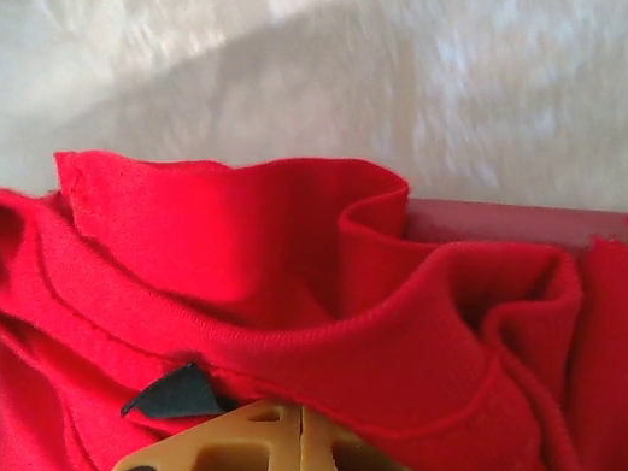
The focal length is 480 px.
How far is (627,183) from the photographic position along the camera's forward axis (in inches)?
2.68

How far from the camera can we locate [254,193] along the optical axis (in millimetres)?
89

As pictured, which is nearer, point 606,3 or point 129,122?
point 606,3

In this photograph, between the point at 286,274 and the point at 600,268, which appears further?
the point at 286,274

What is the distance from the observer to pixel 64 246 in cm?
11.1

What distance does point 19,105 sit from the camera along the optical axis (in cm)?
23.9

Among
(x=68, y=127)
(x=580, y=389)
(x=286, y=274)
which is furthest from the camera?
(x=68, y=127)

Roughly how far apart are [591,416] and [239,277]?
0.199 feet

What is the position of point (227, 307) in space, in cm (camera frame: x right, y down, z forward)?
(-1.7, 1.4, 9.2)

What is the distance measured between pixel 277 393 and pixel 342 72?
0.216 ft

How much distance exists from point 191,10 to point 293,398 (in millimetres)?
114

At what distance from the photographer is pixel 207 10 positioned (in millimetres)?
131

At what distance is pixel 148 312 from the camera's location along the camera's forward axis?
0.097 m

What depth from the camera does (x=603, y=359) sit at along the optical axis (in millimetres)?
67

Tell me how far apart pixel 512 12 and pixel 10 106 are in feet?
0.860

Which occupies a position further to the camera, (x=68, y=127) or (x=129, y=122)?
(x=68, y=127)

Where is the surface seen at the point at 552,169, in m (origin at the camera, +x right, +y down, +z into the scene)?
(0.037, -0.010, 0.075)

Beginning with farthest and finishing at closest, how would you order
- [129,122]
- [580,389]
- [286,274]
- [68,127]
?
[68,127], [129,122], [286,274], [580,389]

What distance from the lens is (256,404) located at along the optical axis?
3.25 inches

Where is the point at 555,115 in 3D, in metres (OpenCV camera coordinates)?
(0.037, -0.019, 0.074)

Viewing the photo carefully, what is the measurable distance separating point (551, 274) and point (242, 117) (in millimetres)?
83

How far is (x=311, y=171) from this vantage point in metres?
0.091

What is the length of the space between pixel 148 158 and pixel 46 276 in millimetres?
54
